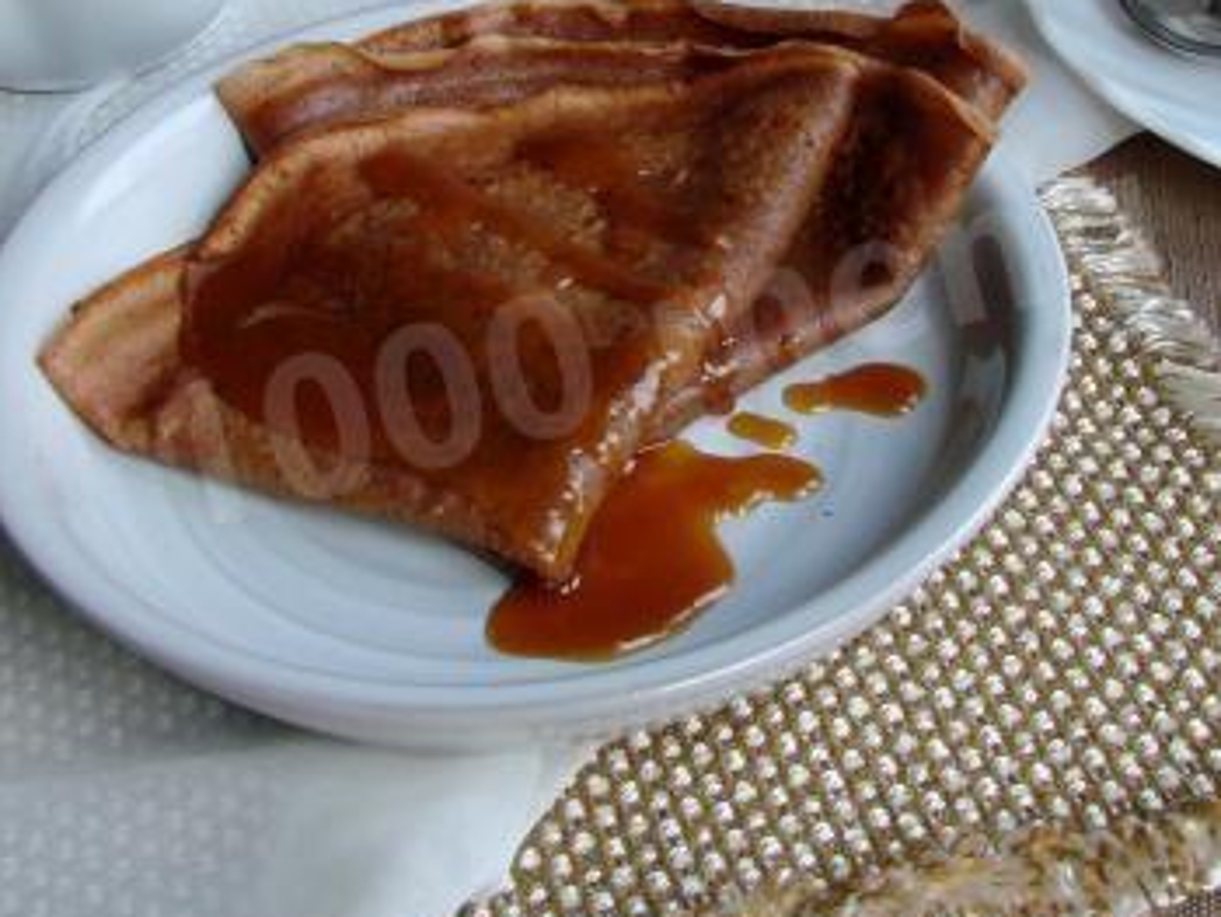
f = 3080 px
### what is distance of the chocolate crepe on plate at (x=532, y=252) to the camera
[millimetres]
525

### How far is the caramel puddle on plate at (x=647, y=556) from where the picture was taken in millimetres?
498

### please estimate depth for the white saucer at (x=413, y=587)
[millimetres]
498

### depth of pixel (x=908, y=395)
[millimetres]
530

